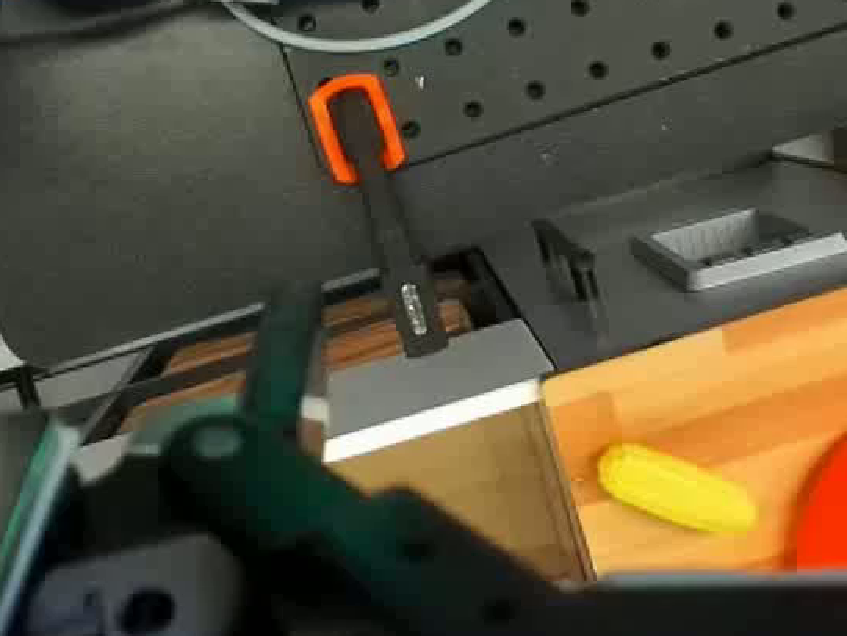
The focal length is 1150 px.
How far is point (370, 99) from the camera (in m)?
0.438
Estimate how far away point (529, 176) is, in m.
0.460
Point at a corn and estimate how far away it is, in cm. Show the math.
Position in the image: (652, 480)
Endpoints: (600, 460), (753, 521)
Apparent size = √((753 − 600)² + (521 − 460)²) = 165 px
True size ≈ 9.1 cm
Distance = focal length × true size ÷ apparent size = 1150 × 9.1 ÷ 165 = 63.4 cm
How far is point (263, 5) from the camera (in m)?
0.446
